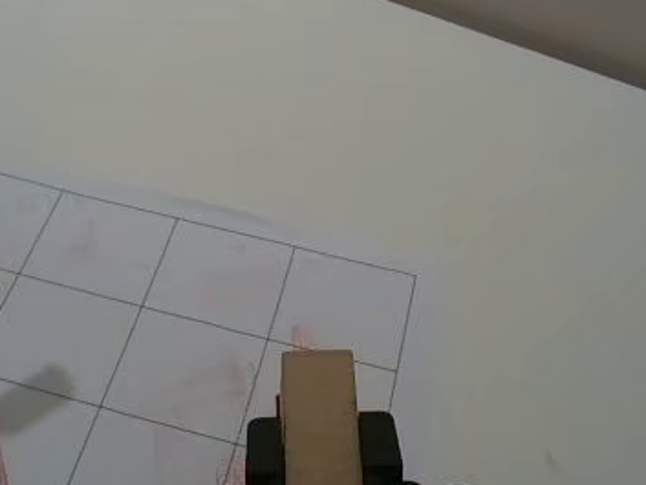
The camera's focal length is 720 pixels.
Question: Which is further off, point x=297, y=394 or point x=513, y=141?
Answer: point x=513, y=141

Question: Which is further off, point x=10, y=330 or point x=30, y=105?
Answer: point x=30, y=105

Question: Is the camera more than 10 centimeters away from point x=262, y=302? Write 1 for yes and 0 for no.
Answer: 1

Question: What distance separates point x=116, y=341 from the camera in centimetres?
Answer: roughly 20.8 centimeters

Question: How far is point x=410, y=330 from me, looking through this camera in centimetres?
Answer: roughly 22.0 centimeters

